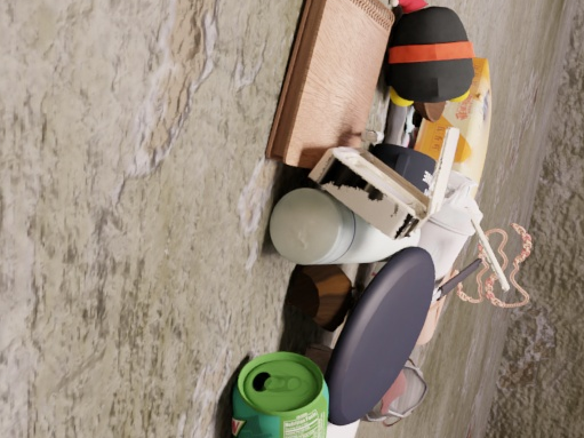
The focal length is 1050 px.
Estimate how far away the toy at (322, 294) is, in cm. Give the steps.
Opposite edges: (292, 271), (352, 306)
True size across the line of sight ~ 6.7 cm
Size in the image = sqrt((352 - 292)**2 + (306 - 271)**2) = 69 px
Distance from the camera = focal length * true size / size in the image = 1050 * 6.7 / 69 = 102.0 cm
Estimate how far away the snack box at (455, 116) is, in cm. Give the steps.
Opposite edges: (479, 56), (456, 173)
True size across the line of sight ~ 15.5 cm
Size in the image = sqrt((479 - 456)**2 + (173 - 56)**2) = 119 px
Distance from the camera = focal length * true size / size in the image = 1050 * 15.5 / 119 = 136.8 cm
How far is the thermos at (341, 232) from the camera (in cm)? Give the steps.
Opposite edges: (284, 194), (414, 245)
True size across the line of sight ~ 13.1 cm
Size in the image = sqrt((414 - 284)**2 + (245 - 194)**2) = 140 px
Distance from the camera = focal length * true size / size in the image = 1050 * 13.1 / 140 = 98.2 cm
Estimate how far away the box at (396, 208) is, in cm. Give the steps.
Opposite edges: (308, 176), (504, 270)
True size across the line of sight ~ 18.9 cm
Size in the image = sqrt((504 - 308)**2 + (270 - 176)**2) = 217 px
Distance from the camera = focal length * true size / size in the image = 1050 * 18.9 / 217 = 91.5 cm
